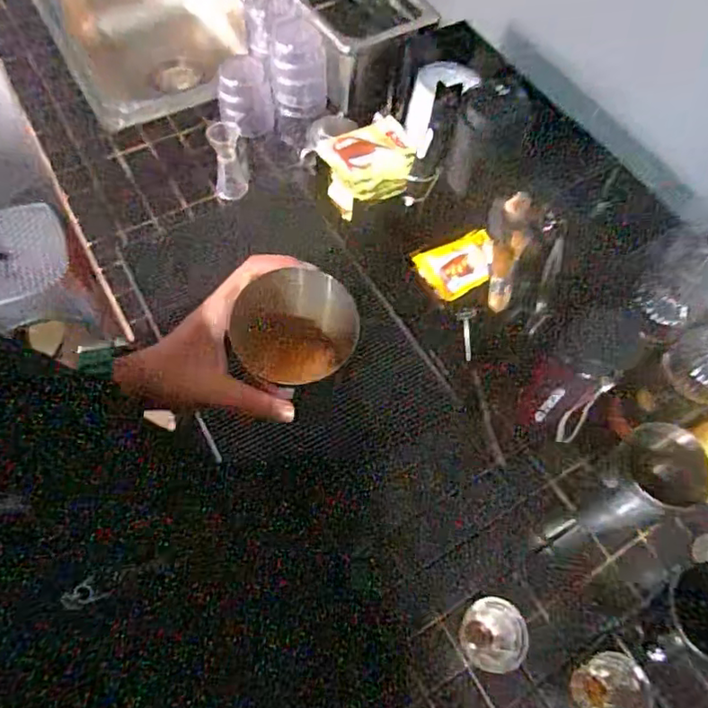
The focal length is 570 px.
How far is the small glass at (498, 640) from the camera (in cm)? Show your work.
Edge pixels: (493, 596), (493, 674)
True size ≈ 7.7 cm
Size in pixels = 674 - 596 = 78 px
Distance from the camera = focal length · true size / size in pixels = 570 · 7.7 / 78 = 56.3 cm
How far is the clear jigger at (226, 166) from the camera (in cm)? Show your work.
Edge pixels: (222, 121), (236, 201)
True size ≈ 11.8 cm
Size in pixels = √((236 - 222)² + (201 - 121)²) = 81 px
Distance from the camera = focal length · true size / size in pixels = 570 · 11.8 / 81 = 83.0 cm
